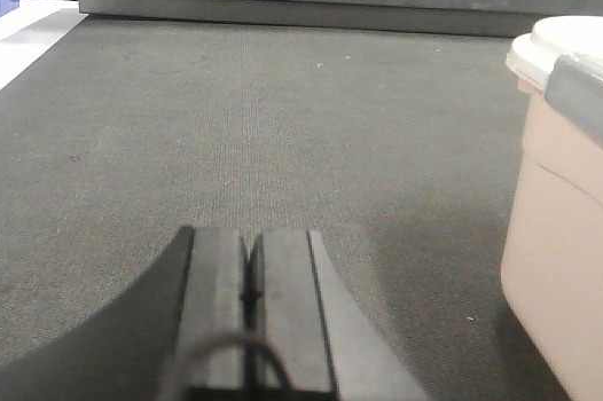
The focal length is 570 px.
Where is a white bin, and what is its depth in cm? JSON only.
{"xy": [560, 260], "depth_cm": 25.7}
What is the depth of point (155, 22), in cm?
92.3
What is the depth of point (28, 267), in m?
0.338
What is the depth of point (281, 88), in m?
0.671
